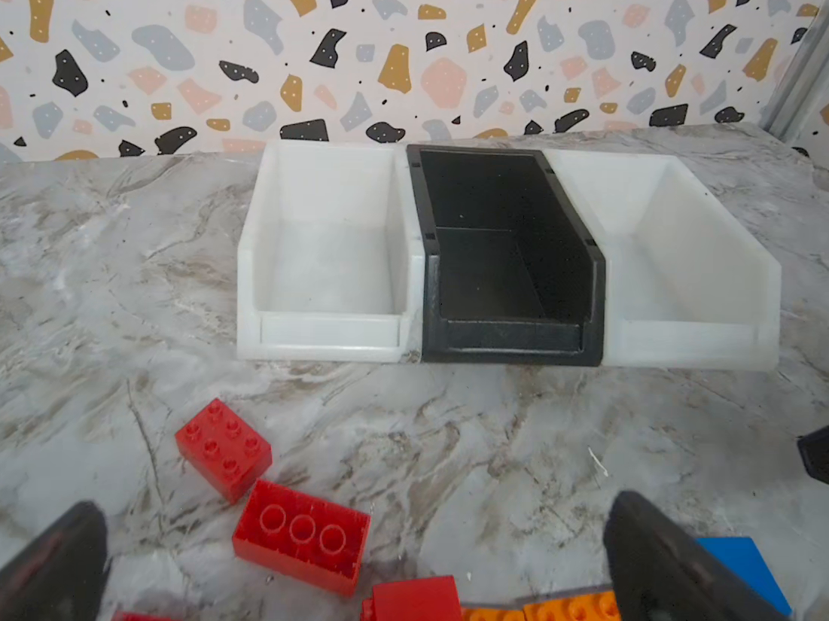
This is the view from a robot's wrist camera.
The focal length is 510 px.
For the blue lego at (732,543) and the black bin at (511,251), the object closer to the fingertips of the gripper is the blue lego.
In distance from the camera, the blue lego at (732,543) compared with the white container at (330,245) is closer.
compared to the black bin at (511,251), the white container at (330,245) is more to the left in this shot.
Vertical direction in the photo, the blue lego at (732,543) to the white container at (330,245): up.
